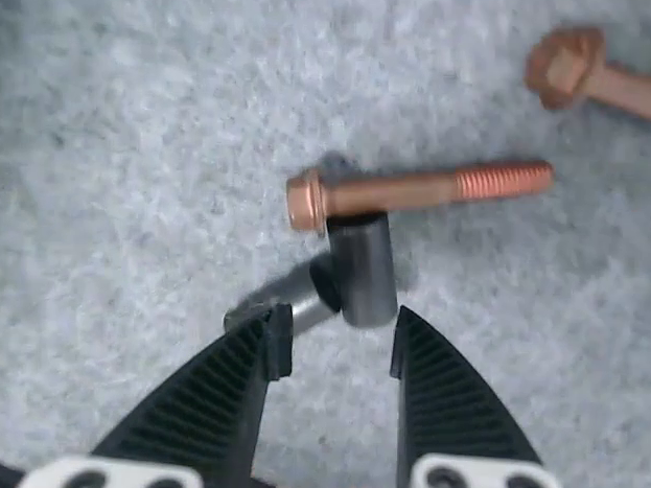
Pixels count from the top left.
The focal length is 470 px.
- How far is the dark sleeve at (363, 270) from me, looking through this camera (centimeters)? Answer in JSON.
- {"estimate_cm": 13.6}
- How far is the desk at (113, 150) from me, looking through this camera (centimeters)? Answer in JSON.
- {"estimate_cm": 13.8}
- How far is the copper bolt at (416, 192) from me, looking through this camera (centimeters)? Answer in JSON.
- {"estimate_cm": 13.1}
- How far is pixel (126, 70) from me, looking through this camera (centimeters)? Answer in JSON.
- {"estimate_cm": 12.9}
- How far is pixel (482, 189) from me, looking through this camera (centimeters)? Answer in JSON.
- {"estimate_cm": 13.2}
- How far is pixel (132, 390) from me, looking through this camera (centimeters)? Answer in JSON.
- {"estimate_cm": 17.7}
